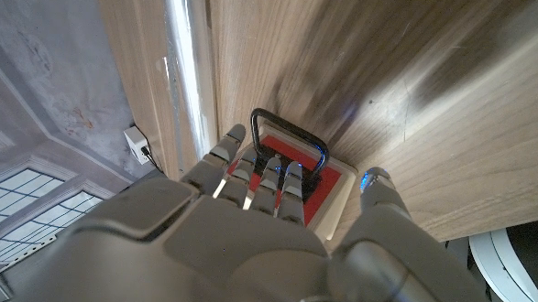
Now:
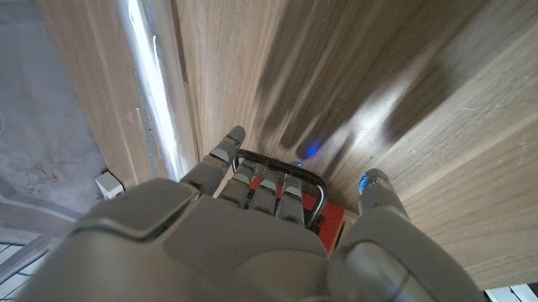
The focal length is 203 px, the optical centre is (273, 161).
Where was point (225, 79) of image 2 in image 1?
[245, 24]
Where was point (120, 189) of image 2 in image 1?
[145, 144]
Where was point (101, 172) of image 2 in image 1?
[129, 125]
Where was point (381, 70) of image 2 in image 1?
[385, 9]
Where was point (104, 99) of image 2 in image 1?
[136, 50]
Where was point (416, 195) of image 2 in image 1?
[408, 139]
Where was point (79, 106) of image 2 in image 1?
[113, 58]
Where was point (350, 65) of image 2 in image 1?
[358, 5]
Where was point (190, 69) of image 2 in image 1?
[214, 15]
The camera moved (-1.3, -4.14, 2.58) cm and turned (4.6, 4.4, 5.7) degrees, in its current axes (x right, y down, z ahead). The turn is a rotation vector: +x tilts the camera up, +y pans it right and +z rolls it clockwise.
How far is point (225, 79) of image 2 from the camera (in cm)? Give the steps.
Match in image 1: (245, 24)
Lens distortion: small, but non-square pixels can throw off triangulation
Estimated depth ~ 21.8 cm
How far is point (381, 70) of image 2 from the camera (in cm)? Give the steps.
Match in image 1: (385, 9)
Lens distortion: small, but non-square pixels can throw off triangulation
Estimated depth ~ 13.9 cm
